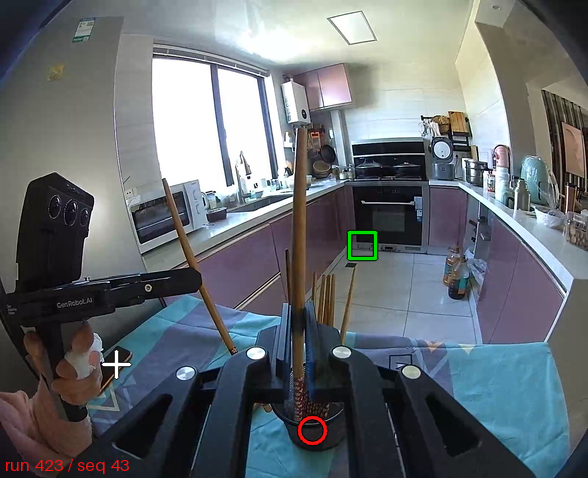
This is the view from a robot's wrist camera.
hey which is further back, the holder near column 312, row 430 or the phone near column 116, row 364 phone
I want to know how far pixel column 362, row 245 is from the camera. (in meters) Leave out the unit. 2.45
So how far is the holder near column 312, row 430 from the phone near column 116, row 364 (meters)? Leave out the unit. 0.44
